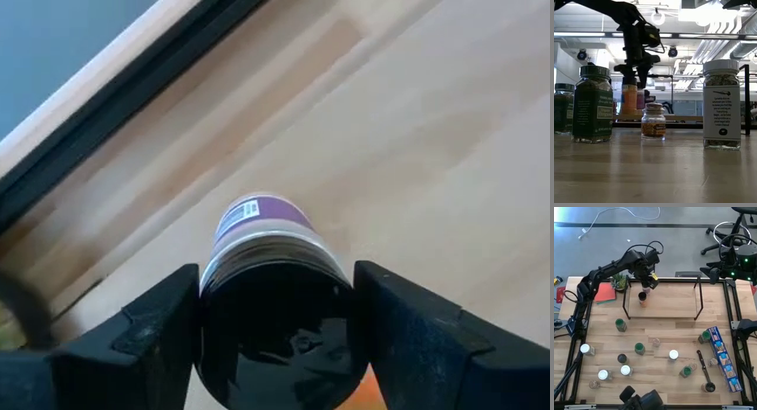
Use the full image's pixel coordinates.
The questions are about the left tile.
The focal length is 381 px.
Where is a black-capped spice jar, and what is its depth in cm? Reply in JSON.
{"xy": [272, 306], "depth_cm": 8.7}
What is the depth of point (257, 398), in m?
0.091
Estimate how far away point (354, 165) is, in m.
0.198
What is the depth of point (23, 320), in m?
0.199
